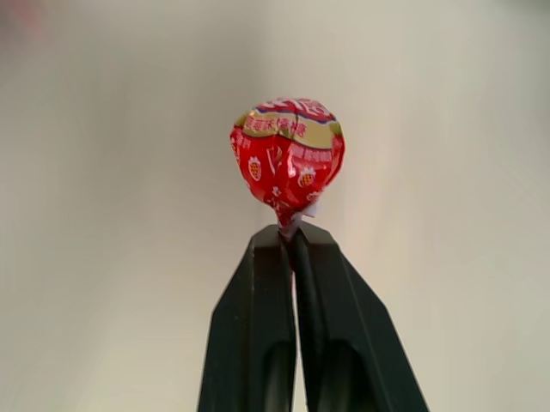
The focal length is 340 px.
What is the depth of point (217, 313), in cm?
6.6
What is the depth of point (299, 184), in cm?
8.2
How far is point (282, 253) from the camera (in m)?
0.078
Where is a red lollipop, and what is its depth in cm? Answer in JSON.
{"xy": [288, 150], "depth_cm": 8.1}
